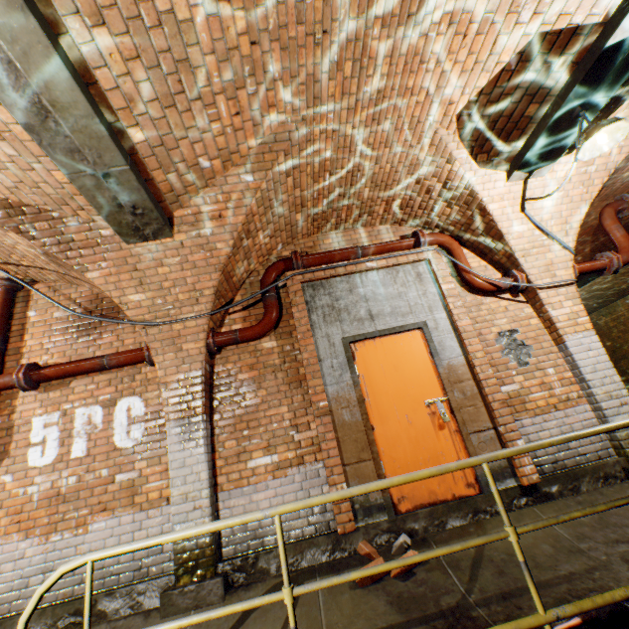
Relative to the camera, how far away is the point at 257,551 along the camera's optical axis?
137 inches

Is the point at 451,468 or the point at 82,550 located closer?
the point at 451,468

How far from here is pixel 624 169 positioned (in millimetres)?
5442

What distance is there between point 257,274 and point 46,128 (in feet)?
9.39

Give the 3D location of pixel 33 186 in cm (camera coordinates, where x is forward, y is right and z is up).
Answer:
(321, -284, 129)

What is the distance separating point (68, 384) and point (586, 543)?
6157 millimetres

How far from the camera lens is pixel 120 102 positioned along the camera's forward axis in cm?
262

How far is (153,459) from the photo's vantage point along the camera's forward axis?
390 cm

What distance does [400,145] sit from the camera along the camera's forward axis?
3.95 m

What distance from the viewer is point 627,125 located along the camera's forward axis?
3179 millimetres

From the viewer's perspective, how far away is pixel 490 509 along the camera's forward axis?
3.64 m

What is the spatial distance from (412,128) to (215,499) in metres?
4.95

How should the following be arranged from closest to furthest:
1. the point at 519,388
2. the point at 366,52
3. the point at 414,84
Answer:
the point at 366,52, the point at 414,84, the point at 519,388

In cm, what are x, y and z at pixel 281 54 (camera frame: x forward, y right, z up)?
(280, -29, 228)

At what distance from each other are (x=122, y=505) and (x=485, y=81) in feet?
20.1

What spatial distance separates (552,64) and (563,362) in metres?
3.58

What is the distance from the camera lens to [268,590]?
3.17 metres

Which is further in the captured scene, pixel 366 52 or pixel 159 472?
pixel 159 472

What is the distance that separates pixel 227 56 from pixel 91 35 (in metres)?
0.96

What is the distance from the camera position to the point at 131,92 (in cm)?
260

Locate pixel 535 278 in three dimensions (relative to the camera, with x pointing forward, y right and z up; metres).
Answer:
(4.61, 3.20, 0.52)

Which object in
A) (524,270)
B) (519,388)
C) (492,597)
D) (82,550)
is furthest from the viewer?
(524,270)

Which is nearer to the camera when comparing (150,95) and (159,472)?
(150,95)
